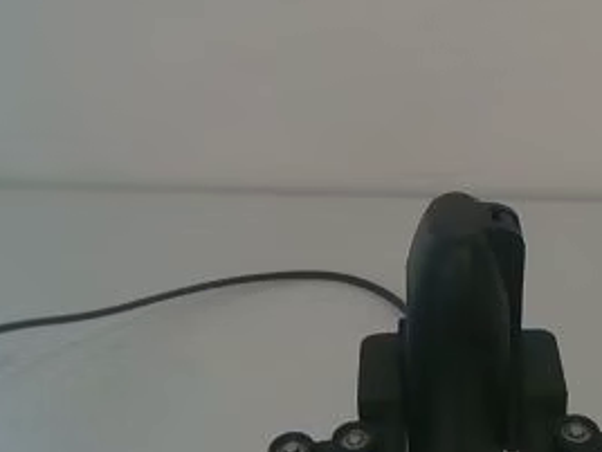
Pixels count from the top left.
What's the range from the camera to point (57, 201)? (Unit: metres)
Looks like 0.713 metres.
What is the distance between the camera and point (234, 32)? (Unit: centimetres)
The depth is 59.3 centimetres.
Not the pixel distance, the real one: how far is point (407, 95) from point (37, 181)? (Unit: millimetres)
approx 374 millimetres
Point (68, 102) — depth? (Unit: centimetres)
70.9 centimetres from the camera.
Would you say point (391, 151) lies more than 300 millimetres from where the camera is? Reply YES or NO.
YES
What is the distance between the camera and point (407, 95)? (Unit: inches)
It's about 22.1 inches away.
